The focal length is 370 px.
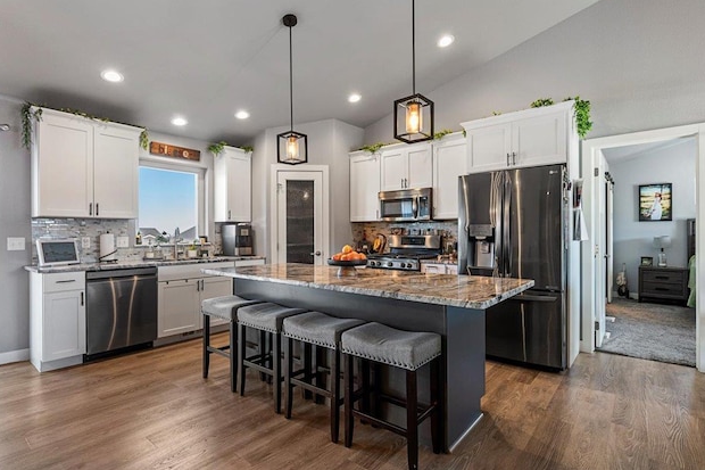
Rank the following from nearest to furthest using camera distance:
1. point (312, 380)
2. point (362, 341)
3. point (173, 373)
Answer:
point (362, 341), point (312, 380), point (173, 373)

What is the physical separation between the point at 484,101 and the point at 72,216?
480 cm

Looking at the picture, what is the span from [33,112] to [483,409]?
476cm

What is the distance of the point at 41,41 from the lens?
3.02 metres

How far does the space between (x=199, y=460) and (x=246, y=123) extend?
4122mm

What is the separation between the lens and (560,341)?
3387 millimetres

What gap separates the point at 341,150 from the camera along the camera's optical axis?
213 inches

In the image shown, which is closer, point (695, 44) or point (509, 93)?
point (695, 44)

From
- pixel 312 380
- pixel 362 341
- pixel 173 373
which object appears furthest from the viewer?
pixel 173 373

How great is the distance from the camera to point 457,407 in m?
2.28

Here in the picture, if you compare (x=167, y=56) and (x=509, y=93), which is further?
(x=509, y=93)

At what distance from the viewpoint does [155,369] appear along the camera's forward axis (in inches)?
138

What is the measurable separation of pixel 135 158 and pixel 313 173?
7.10ft

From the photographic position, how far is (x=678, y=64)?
357 cm

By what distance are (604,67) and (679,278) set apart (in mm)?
4341

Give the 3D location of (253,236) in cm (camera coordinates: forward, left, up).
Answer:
(547, 145, -1)

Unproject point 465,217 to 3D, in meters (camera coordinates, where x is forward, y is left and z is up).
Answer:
(3.91, -1.18, 0.18)

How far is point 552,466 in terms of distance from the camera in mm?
2047

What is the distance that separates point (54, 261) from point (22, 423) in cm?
171

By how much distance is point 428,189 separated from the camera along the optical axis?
15.6ft

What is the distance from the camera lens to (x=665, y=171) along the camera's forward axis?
656 cm

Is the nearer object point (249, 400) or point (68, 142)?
point (249, 400)

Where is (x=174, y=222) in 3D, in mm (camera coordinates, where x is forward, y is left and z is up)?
(5069, 2410, 171)
